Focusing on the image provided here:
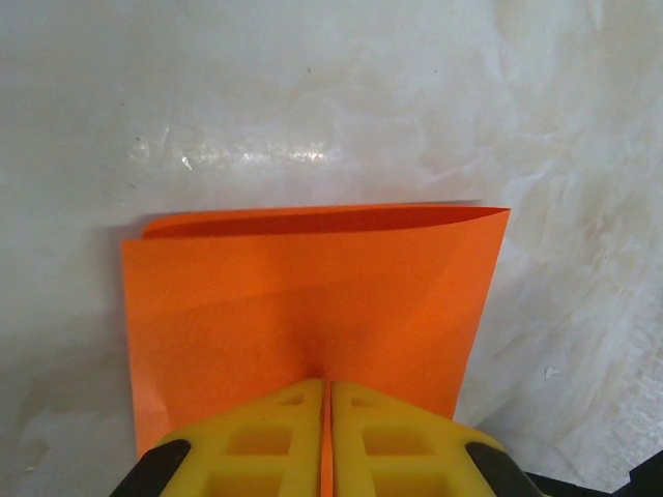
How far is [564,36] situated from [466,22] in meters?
0.046

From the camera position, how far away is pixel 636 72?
0.154 meters

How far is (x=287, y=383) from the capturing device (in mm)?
92

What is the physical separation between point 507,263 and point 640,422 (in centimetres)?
28.5

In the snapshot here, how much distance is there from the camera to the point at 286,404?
3.06 inches

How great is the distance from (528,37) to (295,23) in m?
0.076

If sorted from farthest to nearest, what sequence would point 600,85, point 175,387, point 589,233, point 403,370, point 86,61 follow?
point 589,233 → point 600,85 → point 403,370 → point 175,387 → point 86,61

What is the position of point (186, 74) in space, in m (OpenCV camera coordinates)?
(-0.023, -0.030, 0.068)

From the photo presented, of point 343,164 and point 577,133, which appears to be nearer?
point 343,164

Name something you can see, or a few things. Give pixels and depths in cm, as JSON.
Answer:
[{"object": "paper", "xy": [311, 290], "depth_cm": 8.8}]

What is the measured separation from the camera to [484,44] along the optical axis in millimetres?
104

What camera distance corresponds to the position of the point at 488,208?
0.122m

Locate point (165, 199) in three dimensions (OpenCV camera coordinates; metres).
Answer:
(-0.028, -0.009, 0.071)

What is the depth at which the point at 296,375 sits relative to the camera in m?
0.092

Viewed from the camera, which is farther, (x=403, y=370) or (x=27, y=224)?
(x=403, y=370)

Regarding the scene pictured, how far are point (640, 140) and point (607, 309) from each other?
85mm

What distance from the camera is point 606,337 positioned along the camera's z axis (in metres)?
0.218

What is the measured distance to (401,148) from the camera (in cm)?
9.8
